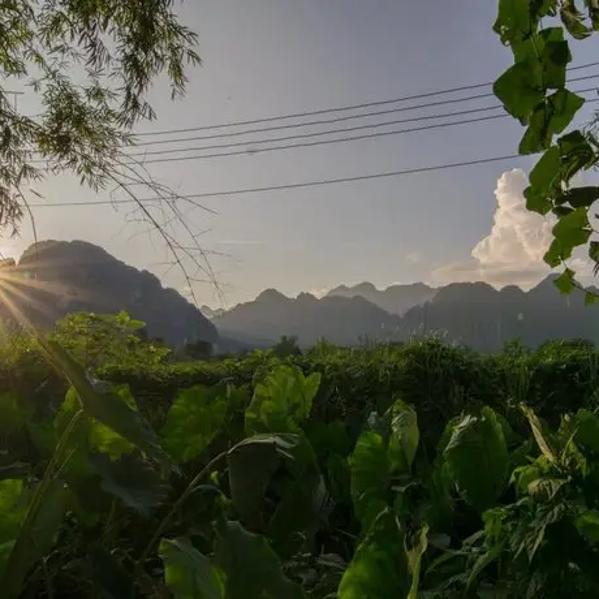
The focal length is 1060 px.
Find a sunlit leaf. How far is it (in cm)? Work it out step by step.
Position in the image: (478, 459)
Opposite edges: (479, 511), (481, 410)
Size in the image = sqrt((481 - 479)**2 + (511 - 410)**2) = 101 px
Actual size ~ 38.0 cm
Depth = focal length * actual size / size in the image = 1060 * 38.0 / 101 = 398.8 cm
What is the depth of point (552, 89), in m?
3.57
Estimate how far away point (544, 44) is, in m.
3.57
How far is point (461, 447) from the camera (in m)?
4.00
